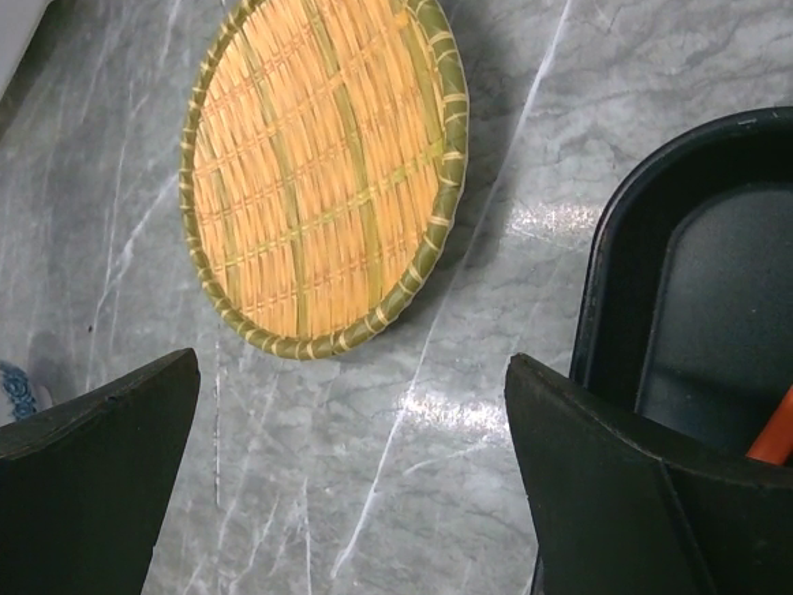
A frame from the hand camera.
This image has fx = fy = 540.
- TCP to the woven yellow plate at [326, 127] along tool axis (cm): 13.4
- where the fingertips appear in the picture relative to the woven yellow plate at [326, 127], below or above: below
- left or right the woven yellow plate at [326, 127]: left
